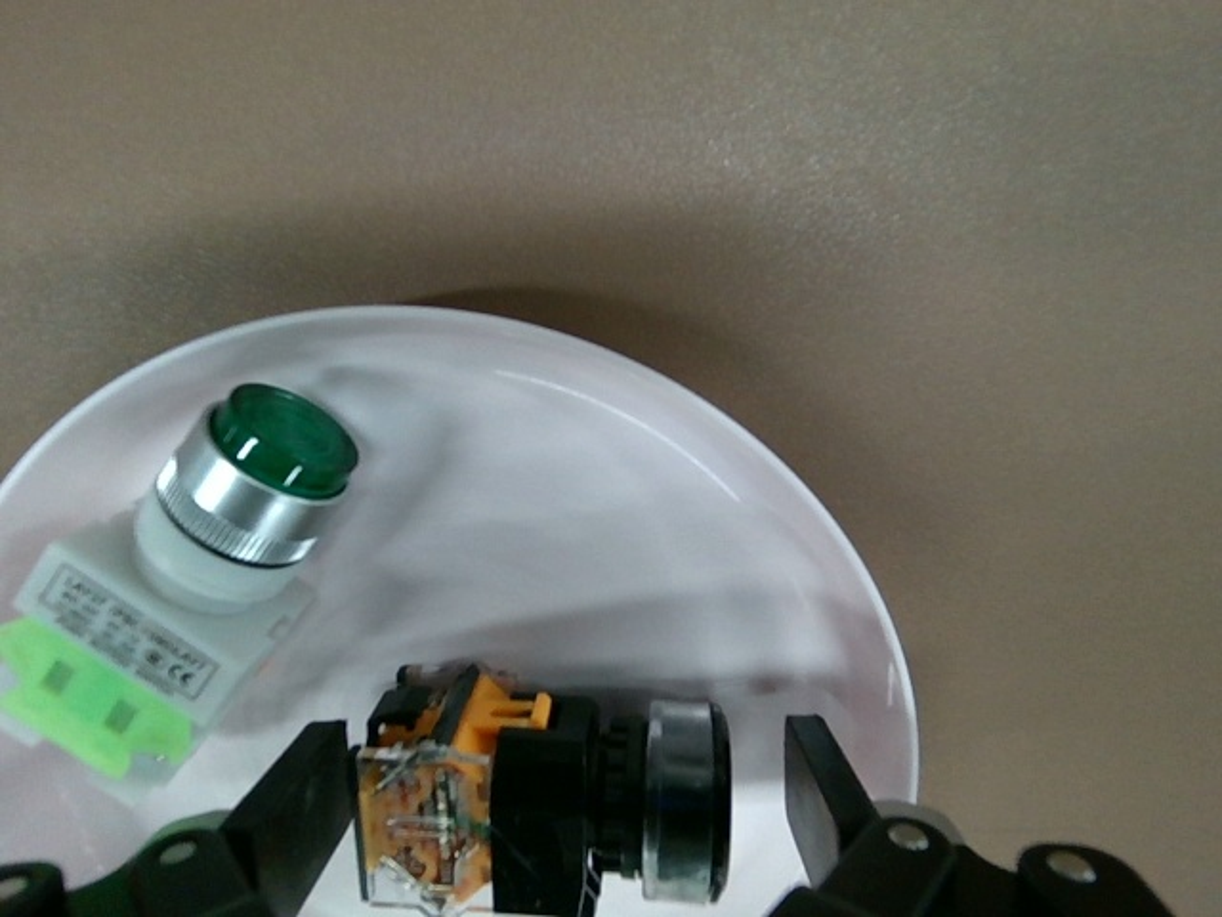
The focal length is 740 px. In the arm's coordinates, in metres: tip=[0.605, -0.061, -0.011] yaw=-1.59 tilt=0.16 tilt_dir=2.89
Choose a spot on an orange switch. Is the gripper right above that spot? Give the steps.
Orange switch: pixel (545, 803)
Spot straight below the gripper: (566, 730)
Gap right in the image ≈ 0.000 m
Gap up in the image ≈ 0.010 m (as if seen from straight overhead; perspective puts the point's pixel below the landing spot)
Image right, in the arm's axes = (cos(yaw), sin(yaw)) = (cos(-1.59), sin(-1.59)) = (-0.019, -1.000)
Image up, in the arm's axes = (-sin(yaw), cos(yaw)) = (1.000, -0.019)
Move = gap right × image right + gap up × image up = 0.000 × (-0.019, -1.000) + 0.010 × (1.000, -0.019) = (0.010, 0.000) m
Goal = tip + move = (0.605, -0.061) + (0.010, 0.000) = (0.615, -0.061) m
Length of the move = √(0.010² + 0.000²) = 0.010 m
Lined up (within 0.02 m)? 0.010 < 0.02, so yes
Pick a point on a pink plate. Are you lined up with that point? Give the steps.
Pink plate: pixel (631, 497)
Spot straight below the gripper: (566, 730)
Gap right in the image ≈ 0.015 m
Gap up in the image ≈ 0.057 m
Image right, in the arm's axes = (cos(yaw), sin(yaw)) = (cos(-1.59), sin(-1.59)) = (-0.019, -1.000)
Image up, in the arm's axes = (-sin(yaw), cos(yaw)) = (1.000, -0.019)
Move = gap right × image right + gap up × image up = 0.015 × (-0.019, -1.000) + 0.057 × (1.000, -0.019) = (0.057, -0.016) m
Goal = tip + move = (0.605, -0.061) + (0.057, -0.016) = (0.662, -0.077) m
Length of the move = √(0.057² + (-0.016)²) = 0.059 m
Lined up (within 0.02 m)? 0.059 ≥ 0.02, so no
